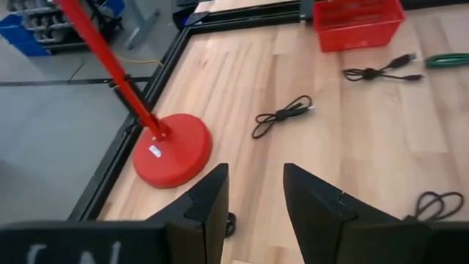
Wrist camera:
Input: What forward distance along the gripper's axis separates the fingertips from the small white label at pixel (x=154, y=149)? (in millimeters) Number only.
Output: 296
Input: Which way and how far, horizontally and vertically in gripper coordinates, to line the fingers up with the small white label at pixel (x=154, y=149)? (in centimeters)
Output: left: 15.9; down: 11.6
